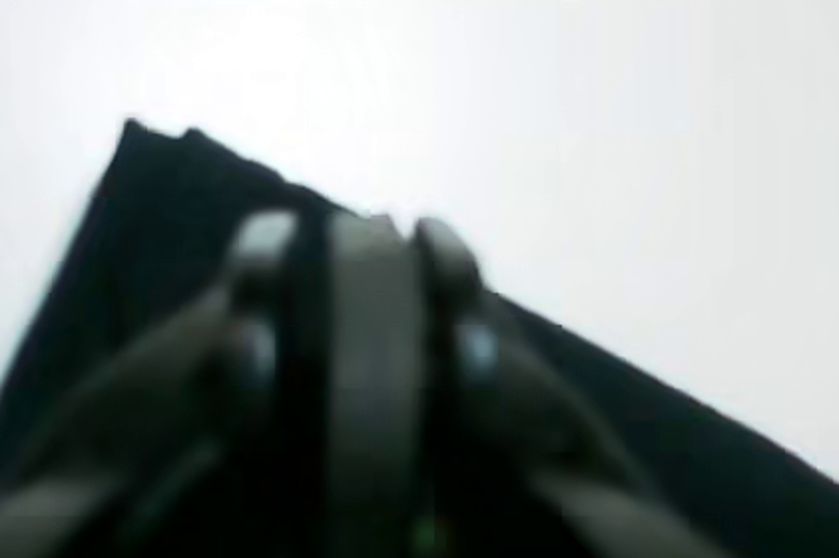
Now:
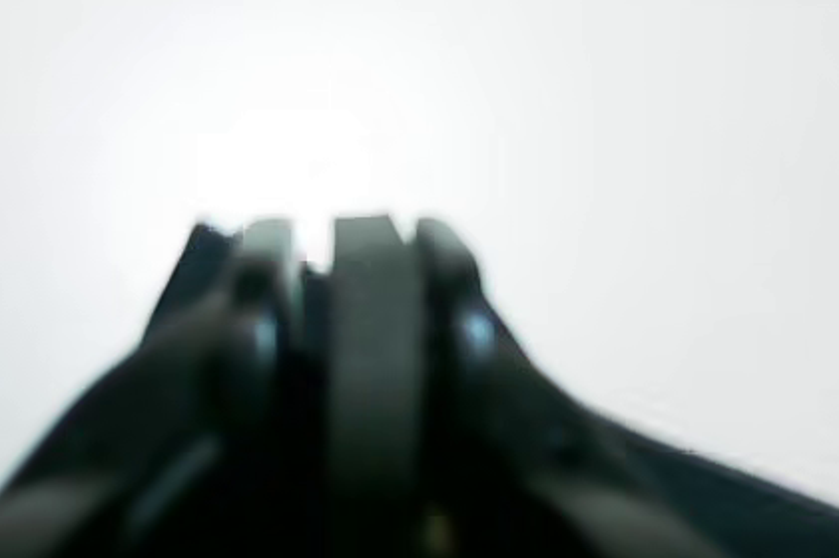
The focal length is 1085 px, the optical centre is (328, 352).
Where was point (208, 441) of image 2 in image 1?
on the gripper
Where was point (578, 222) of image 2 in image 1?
[658, 202]
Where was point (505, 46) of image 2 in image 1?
out of view
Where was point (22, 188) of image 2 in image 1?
out of view
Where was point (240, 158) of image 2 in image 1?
[230, 89]
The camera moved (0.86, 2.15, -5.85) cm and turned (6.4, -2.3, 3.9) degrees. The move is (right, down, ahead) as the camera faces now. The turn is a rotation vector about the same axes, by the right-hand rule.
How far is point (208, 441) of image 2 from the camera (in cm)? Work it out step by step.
Same point in image 1: it moves with the camera, so can't triangulate
Depth ≈ 9.2 cm
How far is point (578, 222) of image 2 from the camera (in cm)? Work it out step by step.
Same point in image 1: (658, 202)
Lens distortion: small
Without the rotation = (658, 202) rotated by (-6.4, 2.3, -3.9) degrees = (696, 299)
Disparity in x = 696 − 578 = 118 px
Pixels from centre = 696 − 328 = 368 px
Depth = (focal length × move right − pixels from centre × move ahead) ÷ disparity = (1085 × 0.86 − 368 × (-5.85)) ÷ 118 = (933.1 − (-2152.8)) ÷ 118 = 3085.9 ÷ 118 = 26.2 cm
